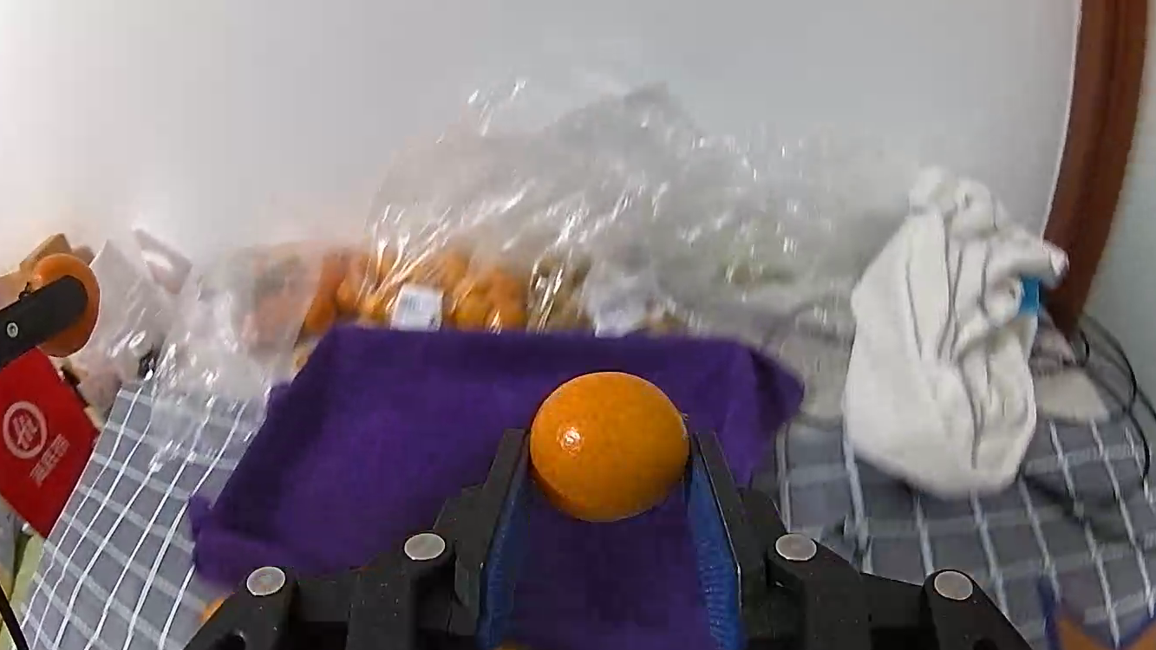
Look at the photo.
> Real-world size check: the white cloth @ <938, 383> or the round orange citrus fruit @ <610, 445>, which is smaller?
The round orange citrus fruit.
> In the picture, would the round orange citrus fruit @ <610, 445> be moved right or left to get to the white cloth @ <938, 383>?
Right.
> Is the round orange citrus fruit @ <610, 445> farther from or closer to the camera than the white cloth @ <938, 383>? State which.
Closer.
